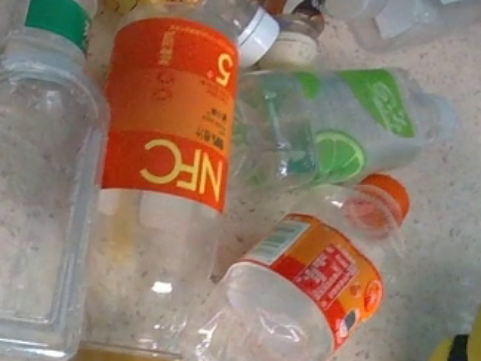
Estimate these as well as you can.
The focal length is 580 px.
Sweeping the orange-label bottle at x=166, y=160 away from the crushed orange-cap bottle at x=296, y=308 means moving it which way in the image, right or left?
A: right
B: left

B

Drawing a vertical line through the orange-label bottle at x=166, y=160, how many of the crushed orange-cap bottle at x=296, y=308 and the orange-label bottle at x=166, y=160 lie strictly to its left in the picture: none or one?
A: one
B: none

B

